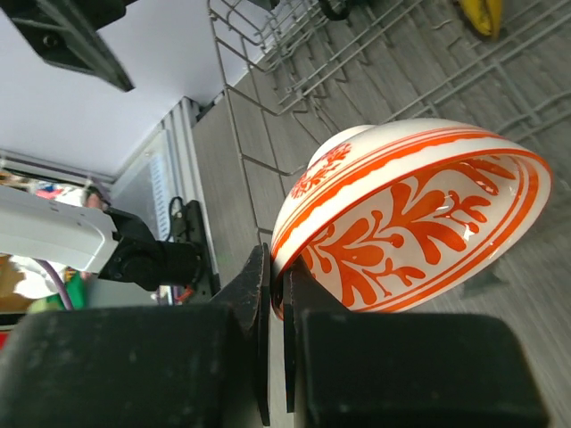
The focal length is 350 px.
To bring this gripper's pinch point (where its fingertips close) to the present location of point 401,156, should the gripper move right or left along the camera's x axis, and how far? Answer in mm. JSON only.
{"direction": "right", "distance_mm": 36}

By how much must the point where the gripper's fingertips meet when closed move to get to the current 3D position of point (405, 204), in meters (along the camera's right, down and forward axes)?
(0.059, -0.022, 0.015)

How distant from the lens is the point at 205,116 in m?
0.581

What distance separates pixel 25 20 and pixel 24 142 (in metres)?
0.545

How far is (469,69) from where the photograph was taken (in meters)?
0.312

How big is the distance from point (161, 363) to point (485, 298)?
30.1 centimetres

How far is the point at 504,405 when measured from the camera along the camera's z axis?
0.029 meters

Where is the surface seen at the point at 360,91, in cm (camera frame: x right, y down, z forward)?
(8.2, -13.5, 38.6)

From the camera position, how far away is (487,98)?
0.298m

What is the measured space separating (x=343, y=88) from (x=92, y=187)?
0.579 m

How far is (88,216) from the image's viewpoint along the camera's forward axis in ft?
1.265

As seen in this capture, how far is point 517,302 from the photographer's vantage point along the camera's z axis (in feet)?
0.858

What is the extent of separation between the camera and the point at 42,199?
0.354 m

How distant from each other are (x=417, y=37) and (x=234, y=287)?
0.356 metres

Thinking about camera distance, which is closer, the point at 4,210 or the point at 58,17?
the point at 58,17

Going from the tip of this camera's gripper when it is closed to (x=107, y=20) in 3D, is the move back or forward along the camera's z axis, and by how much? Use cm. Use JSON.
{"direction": "forward", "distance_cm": 6.5}

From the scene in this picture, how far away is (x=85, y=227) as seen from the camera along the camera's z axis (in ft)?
1.204

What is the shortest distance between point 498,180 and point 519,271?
162 millimetres

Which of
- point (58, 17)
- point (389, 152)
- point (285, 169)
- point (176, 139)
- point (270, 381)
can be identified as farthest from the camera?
point (176, 139)

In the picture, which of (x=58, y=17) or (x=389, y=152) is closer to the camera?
(x=389, y=152)

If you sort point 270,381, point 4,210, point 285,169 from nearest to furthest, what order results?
point 4,210 → point 270,381 → point 285,169

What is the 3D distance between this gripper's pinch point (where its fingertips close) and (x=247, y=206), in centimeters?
33.0

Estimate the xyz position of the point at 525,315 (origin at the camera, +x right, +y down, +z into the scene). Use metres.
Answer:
(0.177, 0.076, 0.257)

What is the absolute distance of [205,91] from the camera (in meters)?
0.642

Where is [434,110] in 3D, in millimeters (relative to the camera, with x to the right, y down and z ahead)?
(137, -96, 323)

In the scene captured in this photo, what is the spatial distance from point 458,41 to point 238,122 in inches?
12.00

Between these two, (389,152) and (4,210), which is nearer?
(389,152)
